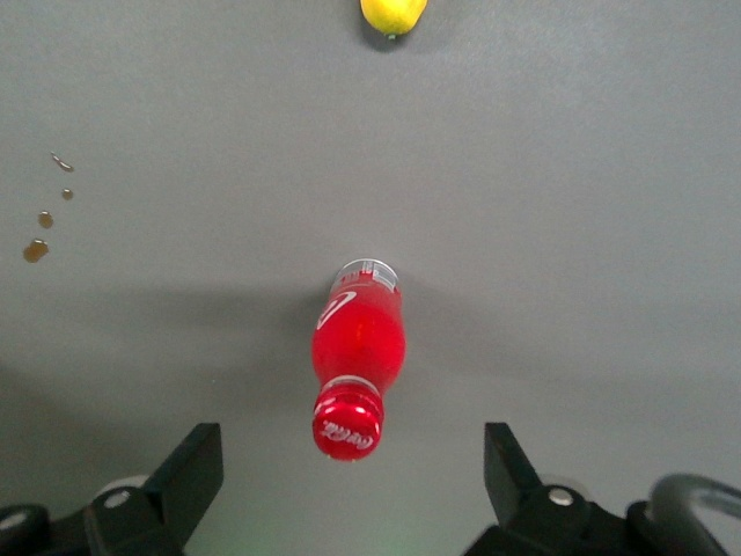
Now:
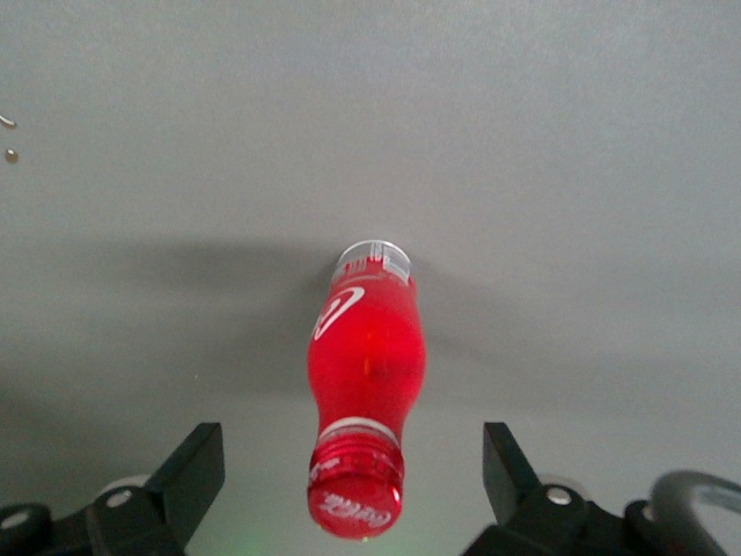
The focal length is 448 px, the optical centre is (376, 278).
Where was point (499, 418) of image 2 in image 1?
[480, 417]
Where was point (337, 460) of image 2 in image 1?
[333, 399]
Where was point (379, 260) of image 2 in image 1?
[369, 272]
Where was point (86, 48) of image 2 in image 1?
[132, 106]
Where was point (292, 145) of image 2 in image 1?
[297, 180]
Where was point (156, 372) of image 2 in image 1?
[177, 377]
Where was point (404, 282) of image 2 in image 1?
[390, 289]
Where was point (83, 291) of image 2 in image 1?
[118, 305]
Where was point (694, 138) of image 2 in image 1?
[628, 170]
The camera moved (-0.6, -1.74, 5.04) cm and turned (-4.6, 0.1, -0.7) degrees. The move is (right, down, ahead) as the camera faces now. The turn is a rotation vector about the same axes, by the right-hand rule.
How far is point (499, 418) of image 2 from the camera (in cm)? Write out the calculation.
In image 1: (480, 417)
Lens distortion: small
With the camera's turn undone = (480, 417) rotated by (4.6, -0.1, 0.7) degrees = (476, 380)
Disparity in y = 380 − 418 = -38 px
Pixels from centre = 380 − 278 = 102 px
Depth = (focal length × move down − pixels from centre × move ahead) ÷ disparity = (448 × (-1.74) − 102 × 5.04) ÷ (-38) = (-779.52 − 514.08) ÷ (-38) = -1293.6 ÷ (-38) = 34.0 cm
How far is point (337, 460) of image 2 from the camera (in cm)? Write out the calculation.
In image 1: (333, 399)
Lens distortion: small
With the camera's turn undone = (333, 399) rotated by (4.6, -0.1, 0.7) degrees = (332, 361)
Disparity in y = 361 − 460 = -99 px
Pixels from centre = 361 − 278 = 83 px
Depth = (focal length × move down − pixels from centre × move ahead) ÷ disparity = (448 × (-1.74) − 83 × 5.04) ÷ (-99) = (-779.52 − 418.32) ÷ (-99) = -1197.84 ÷ (-99) = 12.1 cm
